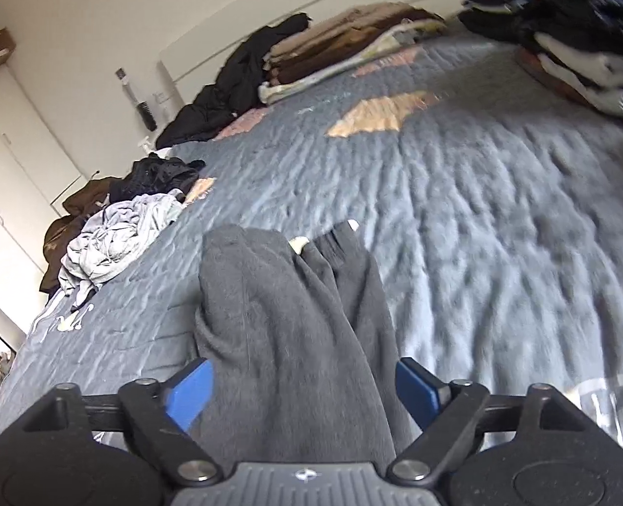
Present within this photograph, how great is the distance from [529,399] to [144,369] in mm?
428

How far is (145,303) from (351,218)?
337 millimetres

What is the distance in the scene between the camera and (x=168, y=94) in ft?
5.947

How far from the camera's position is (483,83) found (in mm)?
570

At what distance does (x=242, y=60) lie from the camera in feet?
4.063

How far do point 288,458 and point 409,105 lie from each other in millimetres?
635

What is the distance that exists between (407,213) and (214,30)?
1.621 metres

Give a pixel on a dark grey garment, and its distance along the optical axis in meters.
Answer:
(293,329), 0.292 meters

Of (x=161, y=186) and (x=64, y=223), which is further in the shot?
(x=64, y=223)

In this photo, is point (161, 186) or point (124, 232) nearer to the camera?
point (124, 232)

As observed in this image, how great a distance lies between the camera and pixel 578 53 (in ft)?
1.151

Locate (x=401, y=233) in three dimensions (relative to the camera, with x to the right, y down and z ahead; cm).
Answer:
(9.1, -2.0, 36.4)

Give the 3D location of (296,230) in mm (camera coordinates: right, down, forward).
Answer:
(-19, -28, 470)

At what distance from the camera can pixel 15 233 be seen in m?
1.665

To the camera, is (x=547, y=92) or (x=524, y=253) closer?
(x=524, y=253)

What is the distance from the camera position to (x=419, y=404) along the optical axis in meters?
0.098

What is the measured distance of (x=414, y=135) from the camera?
0.526 meters

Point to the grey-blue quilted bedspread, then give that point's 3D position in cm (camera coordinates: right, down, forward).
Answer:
(494,222), at (16.9, -3.1, 30.8)

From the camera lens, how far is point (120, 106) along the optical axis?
6.182ft
